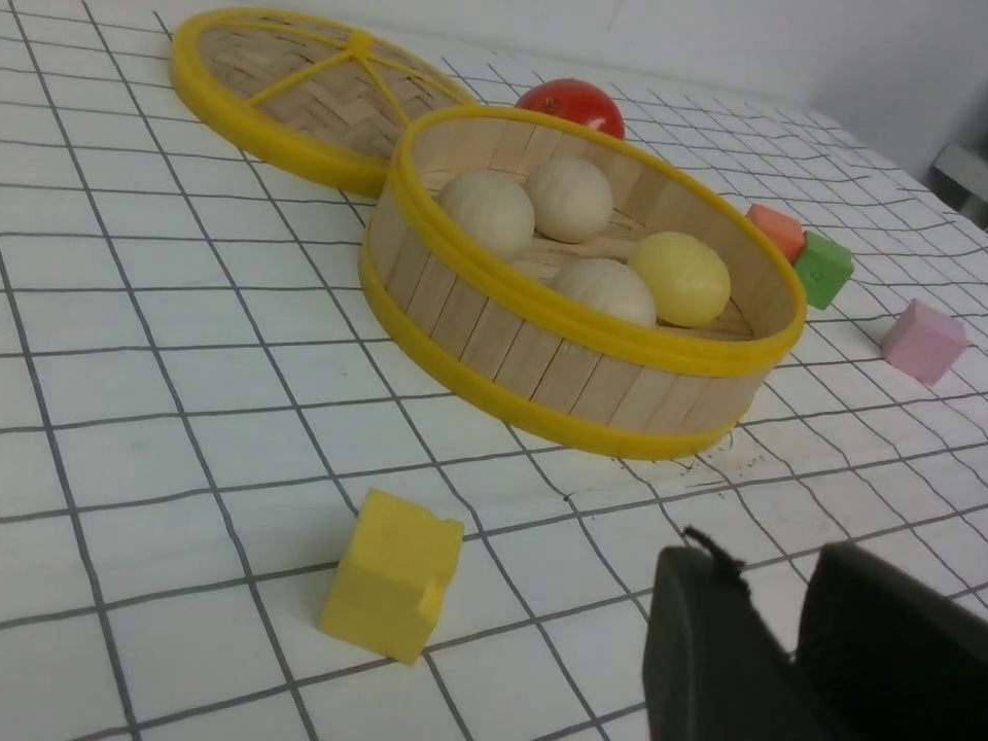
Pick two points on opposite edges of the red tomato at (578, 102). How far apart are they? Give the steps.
Real span ≈ 5.8 cm
Edge pixels: (532, 88), (621, 115)
Span in the image = sqrt((621 - 532)^2 + (115 - 88)^2) = 93 px
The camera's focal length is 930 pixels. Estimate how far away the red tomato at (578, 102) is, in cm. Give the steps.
Distance from the camera = focal length * real span / span in the image = 930 * 5.8 / 93 = 58.0 cm
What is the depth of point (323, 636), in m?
0.299
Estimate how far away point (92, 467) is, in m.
0.318
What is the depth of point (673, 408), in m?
0.414
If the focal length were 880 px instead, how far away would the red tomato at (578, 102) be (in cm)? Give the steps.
Distance from the camera = focal length * real span / span in the image = 880 * 5.8 / 93 = 54.9 cm
